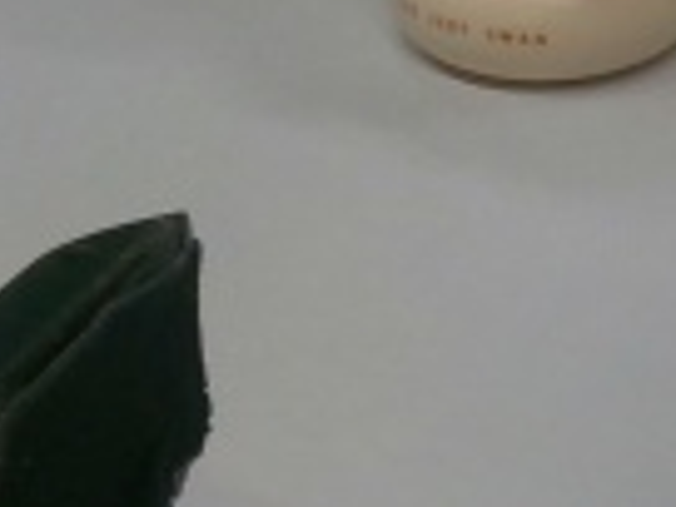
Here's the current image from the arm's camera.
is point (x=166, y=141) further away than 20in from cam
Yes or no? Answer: No
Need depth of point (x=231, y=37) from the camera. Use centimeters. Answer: 36.7cm
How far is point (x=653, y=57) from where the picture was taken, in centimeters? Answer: 30.9cm
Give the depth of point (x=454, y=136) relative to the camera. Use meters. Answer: 0.301m
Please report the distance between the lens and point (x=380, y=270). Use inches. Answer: 10.2in
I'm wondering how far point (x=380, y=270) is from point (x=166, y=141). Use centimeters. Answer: 9.1cm
